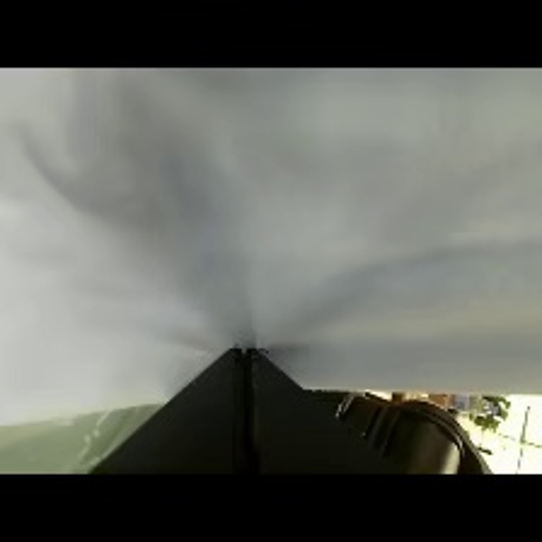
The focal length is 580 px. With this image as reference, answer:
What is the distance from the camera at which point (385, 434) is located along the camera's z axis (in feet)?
1.23

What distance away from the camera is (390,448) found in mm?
366

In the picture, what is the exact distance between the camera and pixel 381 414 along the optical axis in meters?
0.38

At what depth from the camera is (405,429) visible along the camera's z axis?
1.212 feet
